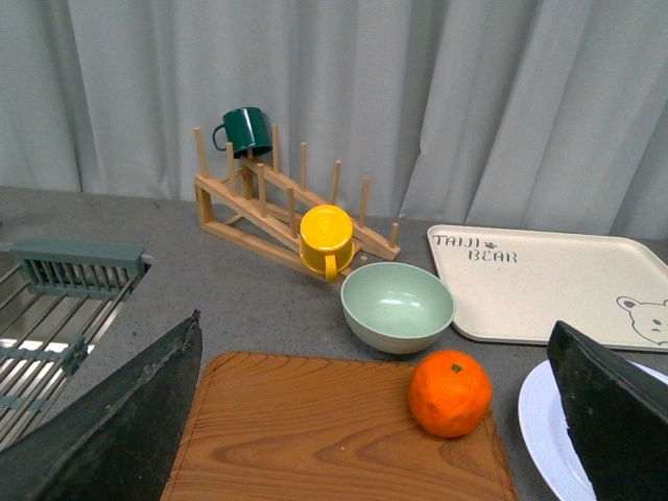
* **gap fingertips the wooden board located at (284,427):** 33 cm
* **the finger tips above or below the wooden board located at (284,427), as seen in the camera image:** above
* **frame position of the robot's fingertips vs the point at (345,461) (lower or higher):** higher
